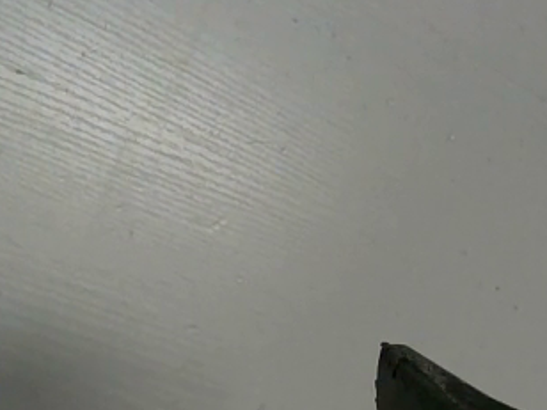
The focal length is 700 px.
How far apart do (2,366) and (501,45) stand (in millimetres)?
266

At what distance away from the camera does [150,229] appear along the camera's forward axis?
28.4 centimetres

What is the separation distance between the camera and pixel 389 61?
1.062ft

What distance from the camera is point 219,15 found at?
295 mm

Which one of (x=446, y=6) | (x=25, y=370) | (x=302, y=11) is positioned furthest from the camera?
(x=446, y=6)

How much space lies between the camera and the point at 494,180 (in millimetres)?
344

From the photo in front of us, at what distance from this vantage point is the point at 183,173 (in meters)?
0.289

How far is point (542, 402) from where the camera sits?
1.168 feet

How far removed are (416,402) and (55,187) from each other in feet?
0.625

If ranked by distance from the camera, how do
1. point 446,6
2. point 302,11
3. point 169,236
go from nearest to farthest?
point 169,236, point 302,11, point 446,6

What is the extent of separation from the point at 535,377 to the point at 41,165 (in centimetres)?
25.8

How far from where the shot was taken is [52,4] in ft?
0.887

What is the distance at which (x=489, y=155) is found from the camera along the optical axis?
0.343 meters

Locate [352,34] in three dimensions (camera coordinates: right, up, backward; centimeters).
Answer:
(3.3, 7.3, -31.7)

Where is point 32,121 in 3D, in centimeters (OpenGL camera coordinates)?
(-9.3, 3.2, -26.7)

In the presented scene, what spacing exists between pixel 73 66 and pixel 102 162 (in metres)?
0.039

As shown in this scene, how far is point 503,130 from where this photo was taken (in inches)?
13.61

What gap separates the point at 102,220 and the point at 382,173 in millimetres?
127

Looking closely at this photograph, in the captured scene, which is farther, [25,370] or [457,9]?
[457,9]

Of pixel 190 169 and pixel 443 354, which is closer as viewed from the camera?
pixel 190 169

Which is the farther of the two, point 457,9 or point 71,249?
point 457,9

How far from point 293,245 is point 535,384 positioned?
150mm

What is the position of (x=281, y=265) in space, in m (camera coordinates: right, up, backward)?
(0.003, -0.027, -0.305)
